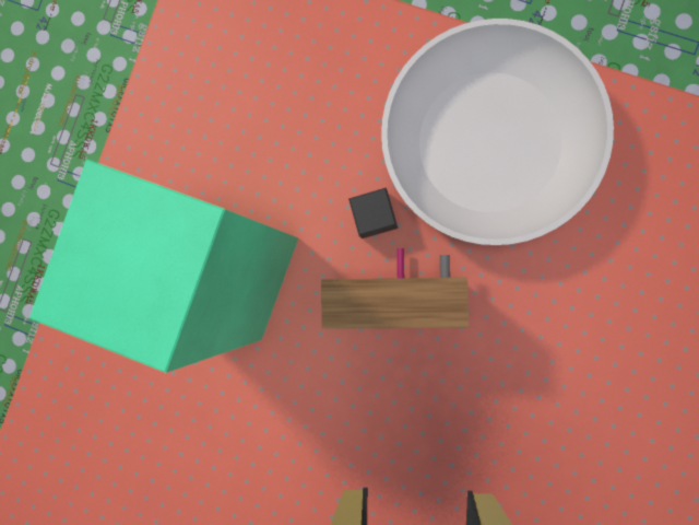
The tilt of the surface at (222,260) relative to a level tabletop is 90°.
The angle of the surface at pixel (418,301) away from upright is 90°.
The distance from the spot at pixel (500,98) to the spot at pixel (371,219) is 12.3 centimetres.
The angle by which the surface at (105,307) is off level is 0°.
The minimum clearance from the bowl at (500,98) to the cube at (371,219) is 0.7 centimetres.
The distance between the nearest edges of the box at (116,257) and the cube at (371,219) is 4.3 centimetres.
